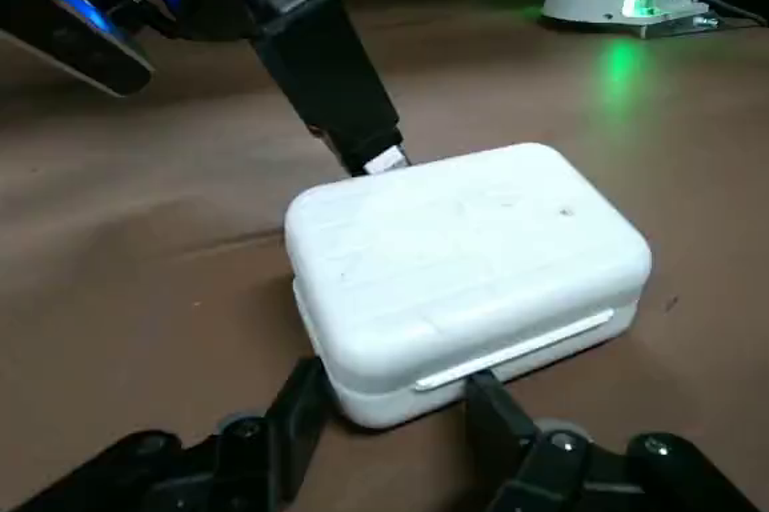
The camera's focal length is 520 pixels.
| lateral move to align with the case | right by 13 mm |
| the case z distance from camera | 146 mm |
